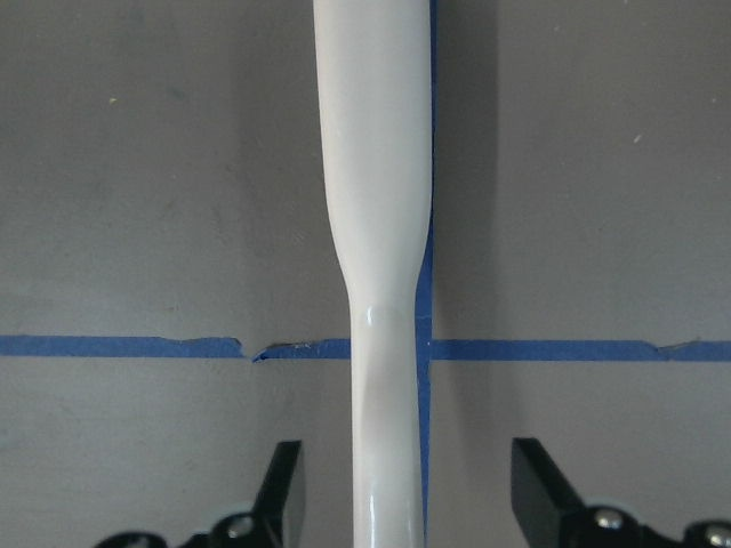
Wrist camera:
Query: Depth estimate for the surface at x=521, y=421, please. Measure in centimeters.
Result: 24.9 cm
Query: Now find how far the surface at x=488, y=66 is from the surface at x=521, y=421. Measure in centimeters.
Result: 16.0 cm
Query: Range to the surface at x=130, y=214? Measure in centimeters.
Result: 23.9 cm
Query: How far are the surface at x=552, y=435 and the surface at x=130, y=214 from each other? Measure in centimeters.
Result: 22.0 cm
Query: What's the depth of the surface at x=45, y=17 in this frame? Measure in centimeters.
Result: 22.7 cm
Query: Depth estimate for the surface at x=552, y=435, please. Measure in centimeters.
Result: 24.9 cm
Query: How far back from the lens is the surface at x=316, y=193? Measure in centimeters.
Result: 23.5 cm
